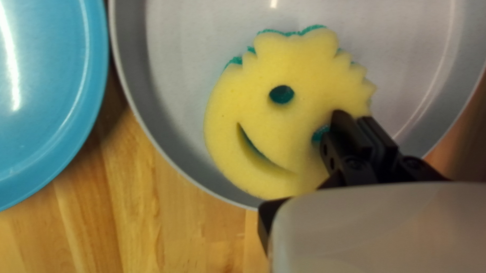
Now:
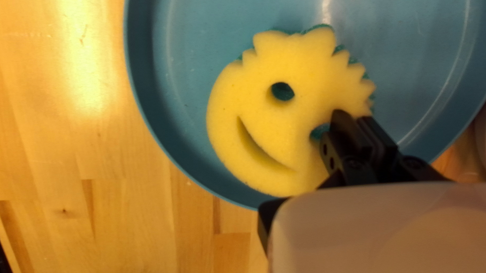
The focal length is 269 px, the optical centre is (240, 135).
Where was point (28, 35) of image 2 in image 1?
out of view
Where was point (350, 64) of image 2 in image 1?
moved
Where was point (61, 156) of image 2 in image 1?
out of view
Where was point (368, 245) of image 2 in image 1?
on the gripper
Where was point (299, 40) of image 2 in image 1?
moved
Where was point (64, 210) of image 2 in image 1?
out of view
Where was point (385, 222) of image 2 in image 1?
on the gripper
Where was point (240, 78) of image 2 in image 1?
moved
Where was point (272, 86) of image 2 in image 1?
moved
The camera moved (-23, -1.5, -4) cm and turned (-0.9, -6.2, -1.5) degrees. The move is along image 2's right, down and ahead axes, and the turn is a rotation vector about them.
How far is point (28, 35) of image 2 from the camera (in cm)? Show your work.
In image 1: out of view, so can't triangulate
Depth: about 17.2 cm
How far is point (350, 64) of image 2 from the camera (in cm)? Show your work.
In image 1: it moved, so can't triangulate
Depth: about 14.5 cm
